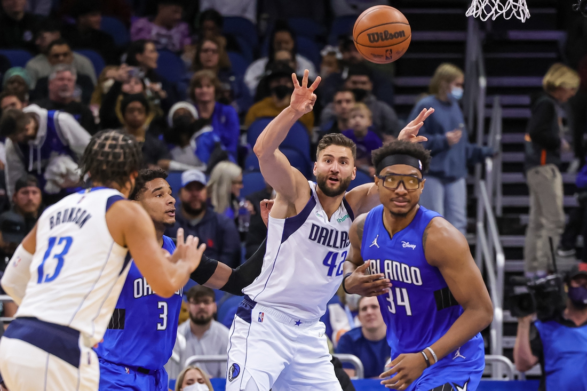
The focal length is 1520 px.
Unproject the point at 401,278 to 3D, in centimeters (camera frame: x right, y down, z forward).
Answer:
(69, 53, 974)

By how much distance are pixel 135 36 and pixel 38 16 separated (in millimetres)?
1566

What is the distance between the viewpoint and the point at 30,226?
15922 mm

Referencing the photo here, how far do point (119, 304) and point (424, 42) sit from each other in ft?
50.6

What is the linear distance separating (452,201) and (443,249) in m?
8.50

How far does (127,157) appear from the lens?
785 centimetres

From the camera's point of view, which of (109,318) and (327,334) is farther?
(327,334)

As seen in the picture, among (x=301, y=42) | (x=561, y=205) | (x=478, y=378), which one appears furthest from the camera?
(x=301, y=42)

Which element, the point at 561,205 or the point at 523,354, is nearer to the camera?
the point at 523,354

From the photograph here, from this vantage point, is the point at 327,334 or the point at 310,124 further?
the point at 310,124

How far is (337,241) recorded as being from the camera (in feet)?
34.1

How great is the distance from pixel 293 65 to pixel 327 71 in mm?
806

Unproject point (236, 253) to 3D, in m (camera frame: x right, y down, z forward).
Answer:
(-0.61, 0.62, 16.41)

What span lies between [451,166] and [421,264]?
8.31 meters

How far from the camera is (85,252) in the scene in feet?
24.4

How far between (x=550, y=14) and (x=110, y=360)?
54.9 ft

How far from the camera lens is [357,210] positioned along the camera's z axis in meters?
11.2

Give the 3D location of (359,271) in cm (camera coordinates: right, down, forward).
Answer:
(43, 49, 991)

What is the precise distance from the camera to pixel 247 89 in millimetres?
21516

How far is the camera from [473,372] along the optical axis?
9633mm

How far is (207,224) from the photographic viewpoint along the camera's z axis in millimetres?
16375

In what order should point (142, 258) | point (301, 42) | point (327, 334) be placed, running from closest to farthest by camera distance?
point (142, 258) < point (327, 334) < point (301, 42)

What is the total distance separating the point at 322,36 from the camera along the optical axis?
2419cm
